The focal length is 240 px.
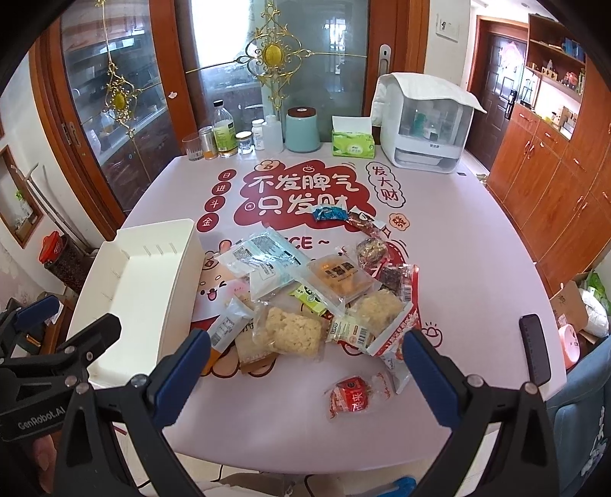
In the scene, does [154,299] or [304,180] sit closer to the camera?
[154,299]

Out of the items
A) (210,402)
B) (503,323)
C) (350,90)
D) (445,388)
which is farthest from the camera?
(350,90)

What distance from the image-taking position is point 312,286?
1.090 ft

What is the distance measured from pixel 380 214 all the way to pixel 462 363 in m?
0.355

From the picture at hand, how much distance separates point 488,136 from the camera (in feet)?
6.294

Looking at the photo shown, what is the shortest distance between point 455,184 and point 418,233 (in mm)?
310

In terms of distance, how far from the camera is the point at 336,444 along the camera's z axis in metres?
0.243

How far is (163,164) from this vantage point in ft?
2.665

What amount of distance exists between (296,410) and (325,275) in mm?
199

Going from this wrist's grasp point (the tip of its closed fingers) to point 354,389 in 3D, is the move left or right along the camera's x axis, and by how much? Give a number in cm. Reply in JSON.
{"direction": "right", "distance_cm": 6.0}

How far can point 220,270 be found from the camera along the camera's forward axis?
41.7 cm

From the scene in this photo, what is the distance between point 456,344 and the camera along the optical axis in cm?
31.8

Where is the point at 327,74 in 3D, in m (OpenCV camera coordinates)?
(0.066, -0.598, 0.562)

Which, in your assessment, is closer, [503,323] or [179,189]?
[503,323]

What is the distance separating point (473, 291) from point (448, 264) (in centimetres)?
7.9

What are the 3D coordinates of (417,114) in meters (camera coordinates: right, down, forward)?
(0.302, -0.404, 0.487)

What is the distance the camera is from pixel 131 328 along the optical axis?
1.107 feet

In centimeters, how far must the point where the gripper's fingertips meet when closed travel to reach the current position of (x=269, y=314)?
20.2

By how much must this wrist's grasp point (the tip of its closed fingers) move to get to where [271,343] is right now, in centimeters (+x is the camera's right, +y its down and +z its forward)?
(-4.9, 7.5, 17.7)

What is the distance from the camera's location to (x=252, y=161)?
0.659 metres

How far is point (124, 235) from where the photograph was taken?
1.273ft

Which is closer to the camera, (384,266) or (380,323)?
(380,323)

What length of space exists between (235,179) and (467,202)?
0.669m

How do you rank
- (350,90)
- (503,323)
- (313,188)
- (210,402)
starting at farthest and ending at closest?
(350,90)
(313,188)
(503,323)
(210,402)

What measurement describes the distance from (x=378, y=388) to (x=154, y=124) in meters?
1.070

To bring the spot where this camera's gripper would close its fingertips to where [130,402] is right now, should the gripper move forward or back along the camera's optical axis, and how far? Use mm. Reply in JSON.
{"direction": "back", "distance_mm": 79}

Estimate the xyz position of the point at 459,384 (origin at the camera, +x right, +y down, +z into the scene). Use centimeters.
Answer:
(5.5, 4.3, 6.3)
